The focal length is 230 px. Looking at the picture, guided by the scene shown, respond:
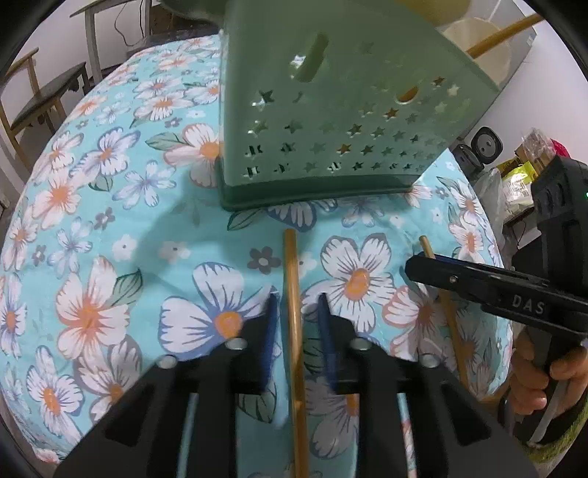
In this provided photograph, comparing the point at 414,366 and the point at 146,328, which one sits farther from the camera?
the point at 146,328

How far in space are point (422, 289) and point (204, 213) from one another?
0.531 ft

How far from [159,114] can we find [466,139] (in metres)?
2.449

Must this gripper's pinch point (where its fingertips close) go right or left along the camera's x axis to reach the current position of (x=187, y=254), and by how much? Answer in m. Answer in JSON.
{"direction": "left", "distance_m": 0.061}

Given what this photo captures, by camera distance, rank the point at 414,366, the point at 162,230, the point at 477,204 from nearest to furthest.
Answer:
the point at 414,366
the point at 162,230
the point at 477,204

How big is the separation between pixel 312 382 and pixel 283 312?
0.042 m

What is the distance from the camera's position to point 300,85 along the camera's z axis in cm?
7.7

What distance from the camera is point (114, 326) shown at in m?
0.091

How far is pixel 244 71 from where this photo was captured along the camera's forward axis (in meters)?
0.064

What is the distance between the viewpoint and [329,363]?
0.235ft

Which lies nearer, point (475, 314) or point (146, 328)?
point (146, 328)

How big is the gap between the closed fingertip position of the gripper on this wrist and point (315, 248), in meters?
0.039

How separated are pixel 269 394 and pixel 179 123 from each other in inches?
8.65

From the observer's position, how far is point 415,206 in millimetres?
185

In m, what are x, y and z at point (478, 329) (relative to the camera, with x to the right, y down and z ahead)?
(0.167, 0.073, 0.144)

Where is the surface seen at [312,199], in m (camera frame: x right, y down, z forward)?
(0.013, -0.034, 0.157)

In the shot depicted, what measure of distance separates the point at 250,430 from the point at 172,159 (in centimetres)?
18.6

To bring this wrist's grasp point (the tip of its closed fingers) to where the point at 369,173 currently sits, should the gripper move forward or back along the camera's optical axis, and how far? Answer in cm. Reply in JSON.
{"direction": "forward", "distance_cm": 2.7}

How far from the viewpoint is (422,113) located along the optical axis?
0.344 feet

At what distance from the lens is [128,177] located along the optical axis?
0.132m

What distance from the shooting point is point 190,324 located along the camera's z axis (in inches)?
4.12

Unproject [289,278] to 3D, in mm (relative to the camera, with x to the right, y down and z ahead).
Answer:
(-2, 17, 126)

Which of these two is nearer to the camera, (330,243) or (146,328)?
(146,328)

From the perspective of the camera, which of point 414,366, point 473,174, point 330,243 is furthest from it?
point 473,174

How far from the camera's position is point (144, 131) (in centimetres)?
15.3

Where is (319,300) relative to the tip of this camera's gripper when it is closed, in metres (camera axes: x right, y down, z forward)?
(0.013, -0.007, -0.013)

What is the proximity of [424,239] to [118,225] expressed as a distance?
0.227 m
